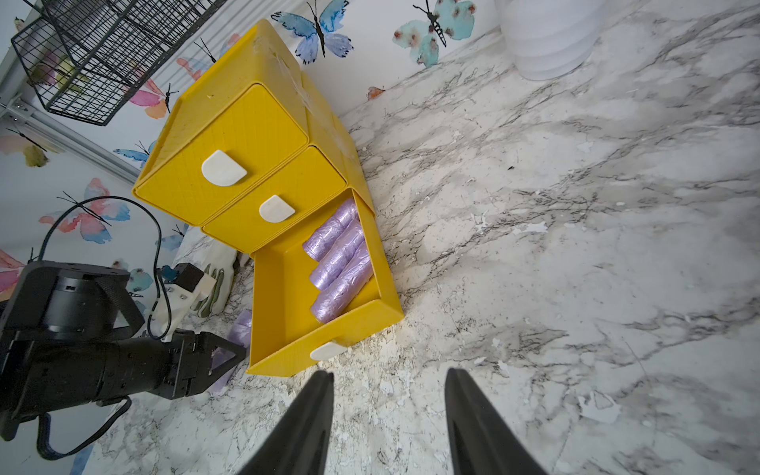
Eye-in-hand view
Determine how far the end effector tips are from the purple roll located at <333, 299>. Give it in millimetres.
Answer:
approx. 243 millimetres
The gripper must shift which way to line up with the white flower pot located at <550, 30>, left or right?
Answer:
right
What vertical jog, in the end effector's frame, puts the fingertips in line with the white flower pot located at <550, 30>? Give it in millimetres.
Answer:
up 149 millimetres
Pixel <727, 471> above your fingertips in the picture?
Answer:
no
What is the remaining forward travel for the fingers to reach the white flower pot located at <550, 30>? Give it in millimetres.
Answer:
approx. 314 millimetres
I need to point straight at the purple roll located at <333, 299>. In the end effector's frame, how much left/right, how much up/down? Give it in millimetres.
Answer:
left 61 millimetres / down 125 millimetres
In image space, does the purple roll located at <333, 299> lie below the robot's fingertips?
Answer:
no
